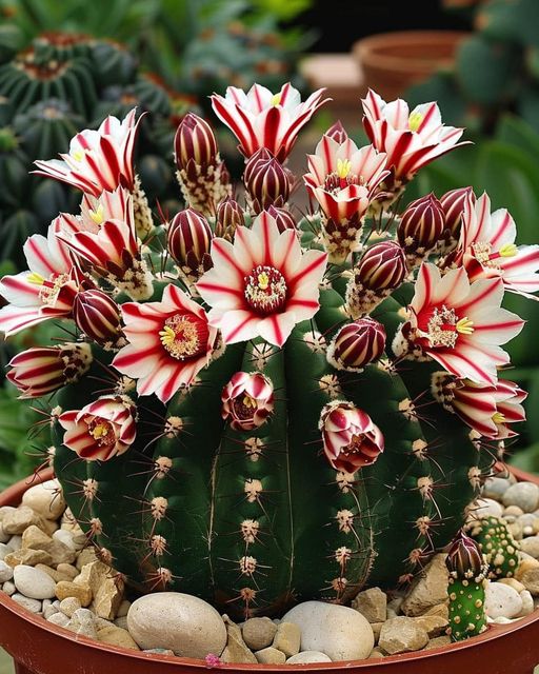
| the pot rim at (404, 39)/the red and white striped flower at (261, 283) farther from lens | The pot rim |
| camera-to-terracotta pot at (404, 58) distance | 2.612 meters |
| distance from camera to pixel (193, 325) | 0.784 meters |
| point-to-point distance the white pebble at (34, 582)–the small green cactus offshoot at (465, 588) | 0.195 meters |
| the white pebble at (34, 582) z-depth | 0.861 meters |
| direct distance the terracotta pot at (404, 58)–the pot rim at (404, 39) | 0.059 meters |
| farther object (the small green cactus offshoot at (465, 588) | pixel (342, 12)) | Pixel (342, 12) |
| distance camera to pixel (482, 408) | 0.816 meters |
